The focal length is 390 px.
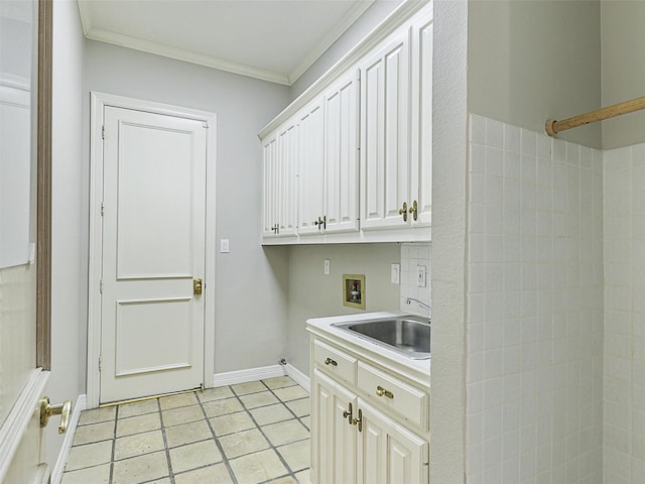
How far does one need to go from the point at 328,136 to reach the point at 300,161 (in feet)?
1.37

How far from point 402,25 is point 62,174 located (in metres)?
1.82

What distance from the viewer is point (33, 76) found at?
877mm

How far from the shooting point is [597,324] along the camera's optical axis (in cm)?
122

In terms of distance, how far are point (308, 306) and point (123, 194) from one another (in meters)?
1.69

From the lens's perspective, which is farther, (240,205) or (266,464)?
(240,205)

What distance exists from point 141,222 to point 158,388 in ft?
4.32

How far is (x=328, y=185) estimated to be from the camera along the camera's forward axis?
2.33m

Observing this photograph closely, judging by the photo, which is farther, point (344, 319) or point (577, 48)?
point (344, 319)

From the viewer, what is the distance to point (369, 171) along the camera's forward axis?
192 cm

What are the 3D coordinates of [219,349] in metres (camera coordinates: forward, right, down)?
(3.33, -0.88, 0.92)

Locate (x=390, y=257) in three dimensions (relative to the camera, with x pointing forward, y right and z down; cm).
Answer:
(235, 41, 9)

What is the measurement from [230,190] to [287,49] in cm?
124

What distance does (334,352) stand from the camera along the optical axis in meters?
1.68

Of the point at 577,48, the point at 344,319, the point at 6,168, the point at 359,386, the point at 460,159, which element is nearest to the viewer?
the point at 6,168

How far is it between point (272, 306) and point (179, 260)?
925 mm

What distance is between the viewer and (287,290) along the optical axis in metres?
3.64

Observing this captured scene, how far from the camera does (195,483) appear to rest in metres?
1.95

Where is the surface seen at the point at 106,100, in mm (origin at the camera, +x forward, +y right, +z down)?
(2910, -1615, -1058)

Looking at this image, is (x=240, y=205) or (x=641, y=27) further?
(x=240, y=205)

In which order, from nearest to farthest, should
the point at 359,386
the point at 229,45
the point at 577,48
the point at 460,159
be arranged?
the point at 460,159 < the point at 577,48 < the point at 359,386 < the point at 229,45

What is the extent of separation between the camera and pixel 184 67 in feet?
10.5

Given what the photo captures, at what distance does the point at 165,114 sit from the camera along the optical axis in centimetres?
311
